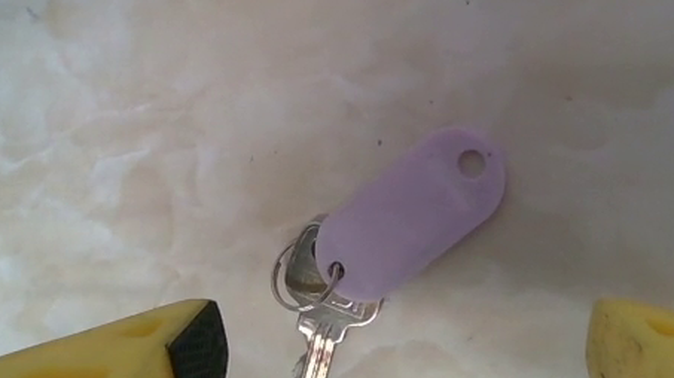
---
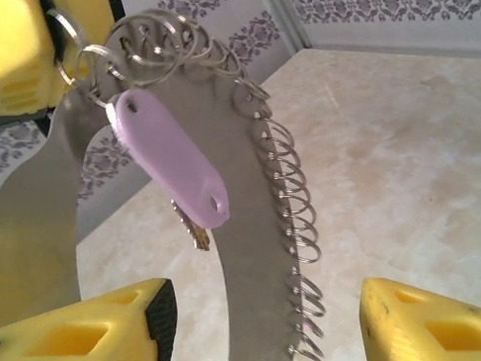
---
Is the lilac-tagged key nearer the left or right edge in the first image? right
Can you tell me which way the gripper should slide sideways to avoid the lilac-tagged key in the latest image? right
